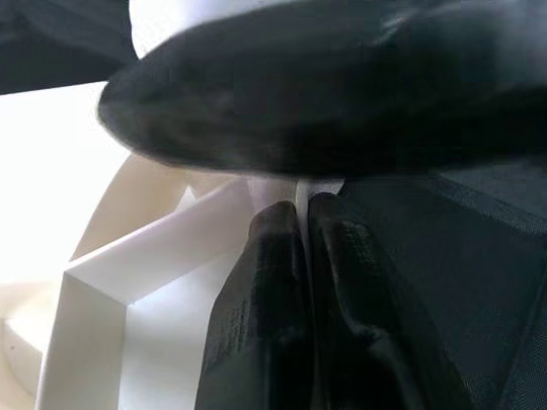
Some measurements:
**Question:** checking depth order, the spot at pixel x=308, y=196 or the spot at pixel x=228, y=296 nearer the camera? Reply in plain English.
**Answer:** I'd say the spot at pixel x=228, y=296.

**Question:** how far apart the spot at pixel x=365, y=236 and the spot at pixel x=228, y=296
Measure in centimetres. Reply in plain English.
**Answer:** Around 2.5cm.

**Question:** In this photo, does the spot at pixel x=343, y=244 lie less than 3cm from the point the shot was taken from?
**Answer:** nope

